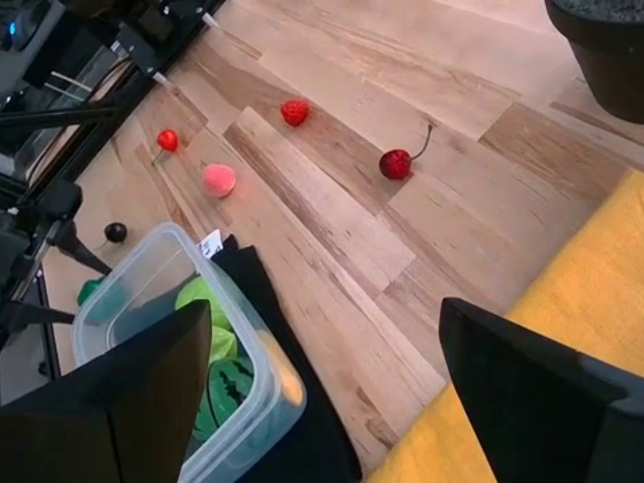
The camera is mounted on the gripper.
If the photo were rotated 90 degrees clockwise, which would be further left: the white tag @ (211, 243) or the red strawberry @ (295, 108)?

the white tag

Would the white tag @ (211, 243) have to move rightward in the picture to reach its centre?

yes

